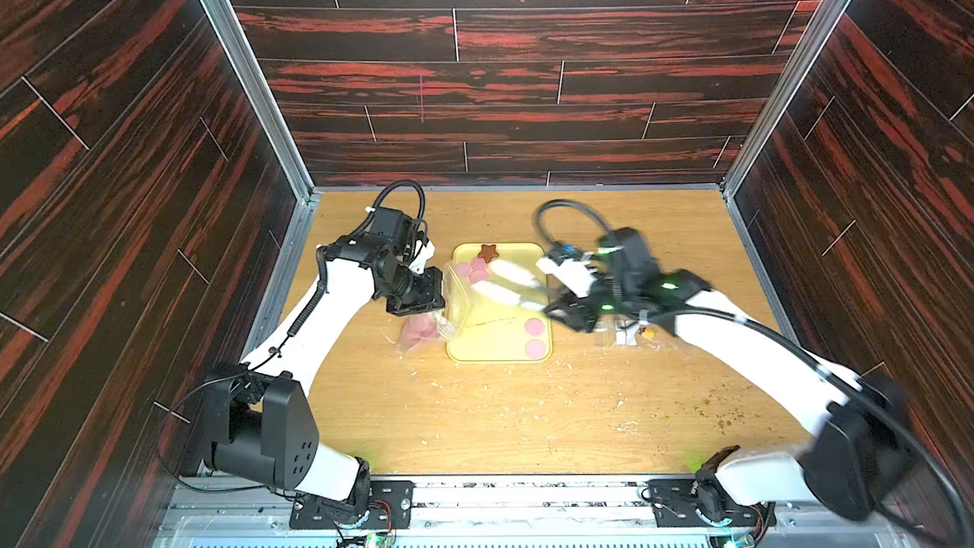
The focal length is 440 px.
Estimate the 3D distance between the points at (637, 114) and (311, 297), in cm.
85.0
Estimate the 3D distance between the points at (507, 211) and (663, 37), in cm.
54.0
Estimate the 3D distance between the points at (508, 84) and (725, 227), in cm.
66.4
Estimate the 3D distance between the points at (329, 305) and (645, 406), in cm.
64.5
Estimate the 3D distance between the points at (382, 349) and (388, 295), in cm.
29.6
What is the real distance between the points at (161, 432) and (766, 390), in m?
0.901
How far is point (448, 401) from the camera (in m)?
0.870
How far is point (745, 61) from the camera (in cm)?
95.1
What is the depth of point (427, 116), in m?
1.046
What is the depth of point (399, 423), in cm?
84.3
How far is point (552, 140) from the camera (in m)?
1.111
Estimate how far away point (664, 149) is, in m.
1.146
